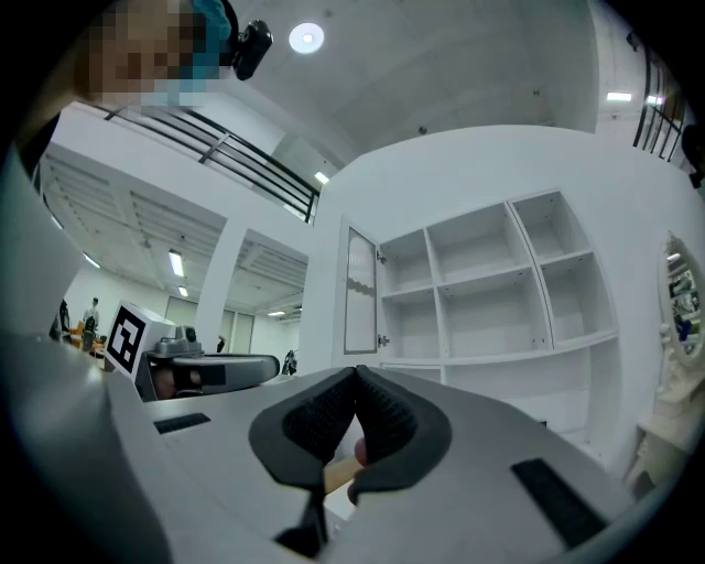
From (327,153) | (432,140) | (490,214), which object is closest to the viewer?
(490,214)

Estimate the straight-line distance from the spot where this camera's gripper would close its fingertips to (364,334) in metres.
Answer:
0.611

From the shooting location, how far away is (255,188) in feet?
6.339

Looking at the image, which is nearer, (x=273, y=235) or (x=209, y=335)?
(x=209, y=335)

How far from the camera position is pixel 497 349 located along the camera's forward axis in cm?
60.9

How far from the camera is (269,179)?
203.3cm

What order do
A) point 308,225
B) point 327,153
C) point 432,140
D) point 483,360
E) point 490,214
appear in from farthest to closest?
point 327,153, point 308,225, point 432,140, point 490,214, point 483,360

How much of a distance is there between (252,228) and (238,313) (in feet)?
20.166

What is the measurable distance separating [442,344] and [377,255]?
22.05 inches

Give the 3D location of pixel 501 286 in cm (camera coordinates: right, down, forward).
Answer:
(71.4, 3.1, 64.9)

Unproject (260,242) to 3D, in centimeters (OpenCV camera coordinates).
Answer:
(-109.7, -44.3, 178.5)

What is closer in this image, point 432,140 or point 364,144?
point 432,140

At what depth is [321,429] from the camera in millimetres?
66

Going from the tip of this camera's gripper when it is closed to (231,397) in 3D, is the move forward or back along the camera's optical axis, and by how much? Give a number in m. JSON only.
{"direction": "back", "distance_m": 0.054}

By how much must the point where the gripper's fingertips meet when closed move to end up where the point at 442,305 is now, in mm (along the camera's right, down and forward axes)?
(406, 61, 588)

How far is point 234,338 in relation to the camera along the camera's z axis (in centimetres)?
571.3

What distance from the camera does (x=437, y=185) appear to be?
112.4 cm

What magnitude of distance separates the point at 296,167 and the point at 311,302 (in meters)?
4.083

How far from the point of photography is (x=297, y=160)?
3.723m

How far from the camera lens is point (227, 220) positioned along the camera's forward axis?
1372mm

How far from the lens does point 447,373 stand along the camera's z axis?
1.915 feet

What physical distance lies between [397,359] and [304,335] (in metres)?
1.226

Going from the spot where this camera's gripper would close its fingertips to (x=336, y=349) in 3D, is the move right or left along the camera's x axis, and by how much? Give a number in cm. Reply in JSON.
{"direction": "left", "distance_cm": 5.4}

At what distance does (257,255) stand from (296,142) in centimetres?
313.8

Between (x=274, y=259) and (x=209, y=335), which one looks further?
(x=274, y=259)

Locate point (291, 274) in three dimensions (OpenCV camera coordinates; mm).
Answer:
(-1125, -102, 2892)

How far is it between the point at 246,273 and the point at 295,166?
3151mm
